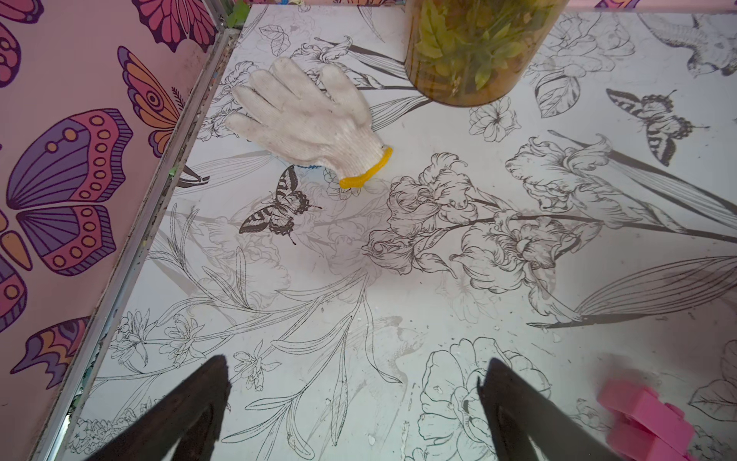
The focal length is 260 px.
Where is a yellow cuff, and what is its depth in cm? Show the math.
Location: (357, 181)
Edge pixels: (343, 188), (390, 155)
Apparent span = sqrt((390 - 343)^2 + (188 - 155)^2) = 57 px
Actual span ≈ 6.3 cm
Distance = focal length * actual span / apparent span = 260 * 6.3 / 57 = 28.7 cm
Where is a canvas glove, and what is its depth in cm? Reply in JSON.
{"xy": [311, 128], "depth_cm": 30.4}
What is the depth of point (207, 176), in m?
0.311
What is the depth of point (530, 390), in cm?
7.6
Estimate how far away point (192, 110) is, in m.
0.380
